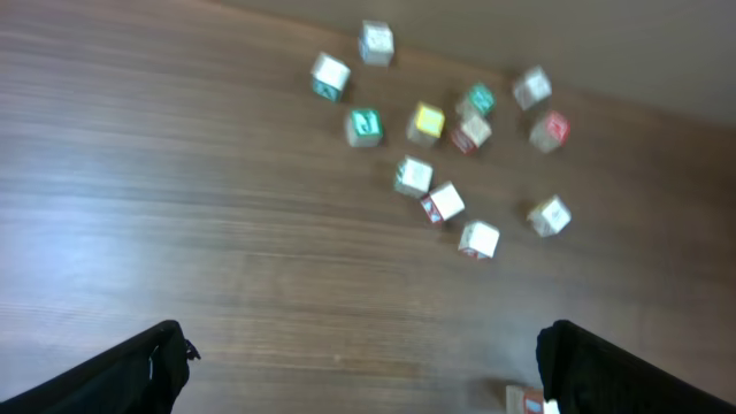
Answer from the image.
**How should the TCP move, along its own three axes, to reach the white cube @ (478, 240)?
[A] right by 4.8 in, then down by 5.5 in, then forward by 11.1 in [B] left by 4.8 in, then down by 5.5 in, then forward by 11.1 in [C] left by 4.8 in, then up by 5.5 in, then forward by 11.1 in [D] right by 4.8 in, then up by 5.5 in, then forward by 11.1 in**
A

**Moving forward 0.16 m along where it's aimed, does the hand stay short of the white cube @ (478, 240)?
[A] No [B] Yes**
B

